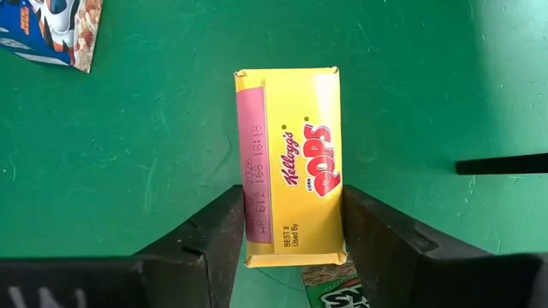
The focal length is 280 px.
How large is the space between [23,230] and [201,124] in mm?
162

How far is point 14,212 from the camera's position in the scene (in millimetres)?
220

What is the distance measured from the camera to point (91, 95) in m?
0.229

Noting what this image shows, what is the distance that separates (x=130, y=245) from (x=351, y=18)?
258 millimetres

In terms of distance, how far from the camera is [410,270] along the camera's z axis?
0.062 meters

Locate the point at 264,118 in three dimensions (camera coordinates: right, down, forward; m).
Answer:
(-0.003, -0.012, 0.100)

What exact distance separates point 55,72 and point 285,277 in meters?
0.251

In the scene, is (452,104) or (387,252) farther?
(452,104)

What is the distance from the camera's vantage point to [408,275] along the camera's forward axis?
0.063 m

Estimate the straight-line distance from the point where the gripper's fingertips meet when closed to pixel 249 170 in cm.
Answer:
2.4

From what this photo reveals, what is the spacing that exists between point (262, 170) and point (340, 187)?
0.095ft

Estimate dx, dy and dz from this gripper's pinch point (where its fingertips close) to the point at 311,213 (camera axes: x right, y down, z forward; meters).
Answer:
(0.003, 0.002, -0.012)

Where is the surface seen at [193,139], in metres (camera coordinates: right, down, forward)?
(-0.063, -0.010, 0.227)

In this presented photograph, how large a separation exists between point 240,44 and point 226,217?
0.625 ft

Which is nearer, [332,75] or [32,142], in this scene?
[332,75]

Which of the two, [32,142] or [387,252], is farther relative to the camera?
[32,142]

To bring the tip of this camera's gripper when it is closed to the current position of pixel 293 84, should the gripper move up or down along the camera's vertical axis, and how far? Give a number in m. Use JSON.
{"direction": "up", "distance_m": 0.043}

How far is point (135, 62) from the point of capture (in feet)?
0.763

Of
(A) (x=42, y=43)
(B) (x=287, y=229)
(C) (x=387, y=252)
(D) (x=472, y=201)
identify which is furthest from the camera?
(D) (x=472, y=201)

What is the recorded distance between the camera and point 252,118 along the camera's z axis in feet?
0.330

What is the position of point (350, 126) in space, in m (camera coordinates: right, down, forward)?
(0.063, -0.021, 0.228)

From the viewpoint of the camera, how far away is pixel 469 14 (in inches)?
9.38

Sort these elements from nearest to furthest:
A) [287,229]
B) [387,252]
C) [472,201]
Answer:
[387,252], [287,229], [472,201]

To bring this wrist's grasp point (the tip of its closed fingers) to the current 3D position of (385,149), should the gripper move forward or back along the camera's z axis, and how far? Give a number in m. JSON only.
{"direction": "forward", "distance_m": 0.117}

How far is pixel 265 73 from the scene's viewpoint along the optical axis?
10.1 cm

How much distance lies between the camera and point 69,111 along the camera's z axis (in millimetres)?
228

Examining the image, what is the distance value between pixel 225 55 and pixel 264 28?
4.0 cm
